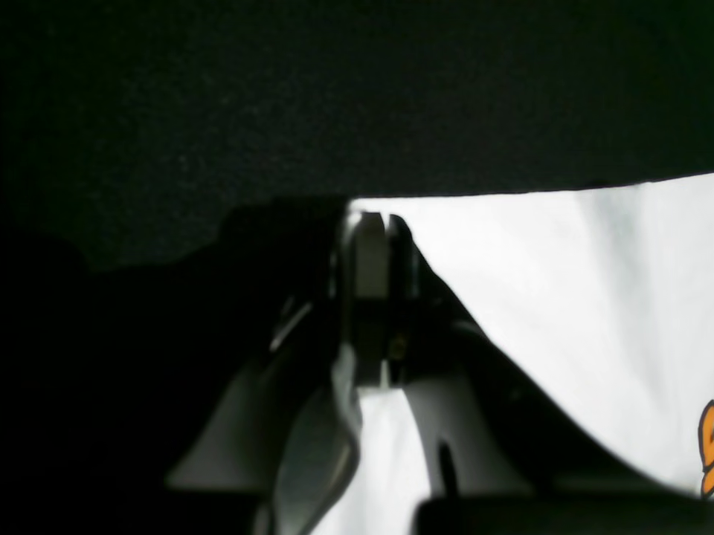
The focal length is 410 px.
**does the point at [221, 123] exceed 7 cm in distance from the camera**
Yes

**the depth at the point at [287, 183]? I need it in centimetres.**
It's about 11.3 cm away.

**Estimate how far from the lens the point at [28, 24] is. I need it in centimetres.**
Its depth is about 8.6 cm.

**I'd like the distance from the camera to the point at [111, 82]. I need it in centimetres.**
About 9.4 cm.

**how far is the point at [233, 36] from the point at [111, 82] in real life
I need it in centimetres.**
Around 3.2 cm, point to point.

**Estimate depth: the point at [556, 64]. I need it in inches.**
Somewhere near 6.4 in.

